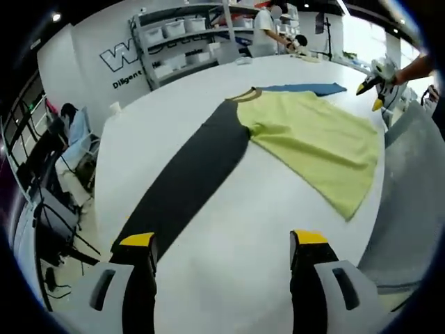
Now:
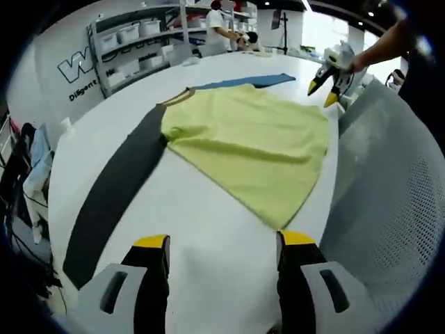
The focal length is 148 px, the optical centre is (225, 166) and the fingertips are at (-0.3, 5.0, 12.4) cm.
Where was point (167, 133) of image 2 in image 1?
[252, 127]
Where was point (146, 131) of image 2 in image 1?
[223, 123]
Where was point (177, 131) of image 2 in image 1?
[260, 127]
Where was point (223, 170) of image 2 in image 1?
[306, 167]
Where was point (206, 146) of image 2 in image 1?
[289, 144]
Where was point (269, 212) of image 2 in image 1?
[340, 206]
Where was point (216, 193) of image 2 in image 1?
[300, 188]
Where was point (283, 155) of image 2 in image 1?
[349, 160]
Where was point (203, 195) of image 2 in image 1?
[287, 188]
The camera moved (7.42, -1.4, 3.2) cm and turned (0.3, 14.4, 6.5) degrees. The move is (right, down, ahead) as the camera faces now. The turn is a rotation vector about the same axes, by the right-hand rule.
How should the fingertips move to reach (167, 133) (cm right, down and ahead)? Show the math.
In image 1: (252, 127)
Lens distortion: too large to triangulate
Depth: about 24.1 cm
Right of the camera: about -10.2 cm
Down from the camera: about -5.9 cm
Offset = (right, down, depth) - fingertips = (-10.2, -5.9, 24.1) - (-0.3, 5.0, 12.4) = (-9.9, -10.9, 11.7) cm
Between the fingers? no
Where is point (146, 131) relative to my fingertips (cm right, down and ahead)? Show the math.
In image 1: (223, 123)
Lens distortion: too large to triangulate
Depth: about 28.4 cm
Right of the camera: about -17.3 cm
Down from the camera: about -7.6 cm
Offset = (right, down, depth) - fingertips = (-17.3, -7.6, 28.4) - (-0.3, 5.0, 12.4) = (-17.0, -12.6, 16.0) cm
Between the fingers? no
